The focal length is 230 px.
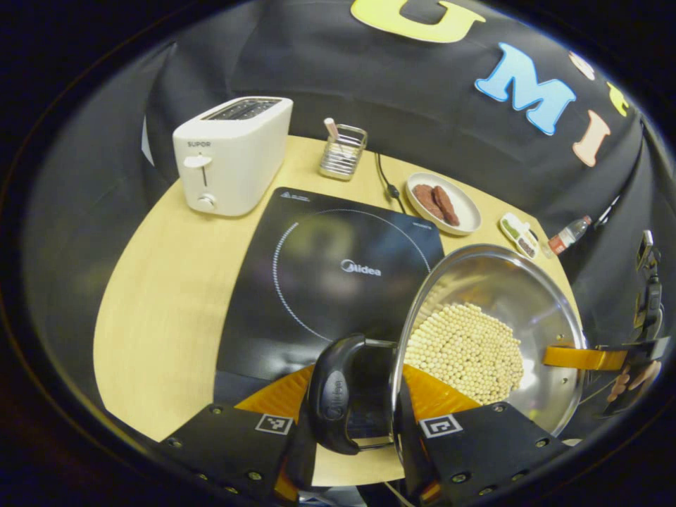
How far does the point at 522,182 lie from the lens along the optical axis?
2.014 ft

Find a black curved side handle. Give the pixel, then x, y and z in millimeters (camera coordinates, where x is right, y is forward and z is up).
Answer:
(336,395), at (-2, 88, -77)

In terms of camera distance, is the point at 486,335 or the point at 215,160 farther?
the point at 215,160

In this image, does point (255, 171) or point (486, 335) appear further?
point (255, 171)

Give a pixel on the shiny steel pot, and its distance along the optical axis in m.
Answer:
[493, 332], 0.198 m

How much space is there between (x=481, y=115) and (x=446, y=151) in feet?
0.629

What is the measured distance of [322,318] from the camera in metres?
0.225

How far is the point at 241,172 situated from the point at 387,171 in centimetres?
40.3

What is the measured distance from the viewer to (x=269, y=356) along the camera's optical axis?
185 mm

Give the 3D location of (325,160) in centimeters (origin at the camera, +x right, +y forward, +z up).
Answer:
(-3.0, 43.8, 22.1)

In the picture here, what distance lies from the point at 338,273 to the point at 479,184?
720mm

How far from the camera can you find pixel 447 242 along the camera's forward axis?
0.435m

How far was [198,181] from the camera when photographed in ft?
0.876

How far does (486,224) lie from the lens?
0.533m

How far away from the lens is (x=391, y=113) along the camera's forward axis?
498 mm

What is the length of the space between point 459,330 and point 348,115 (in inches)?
24.72

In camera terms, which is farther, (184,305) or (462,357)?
(184,305)

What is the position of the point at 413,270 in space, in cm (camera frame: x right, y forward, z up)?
(10.5, 29.9, -2.6)

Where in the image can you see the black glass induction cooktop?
(333,275)

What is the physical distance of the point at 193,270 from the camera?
27.6cm
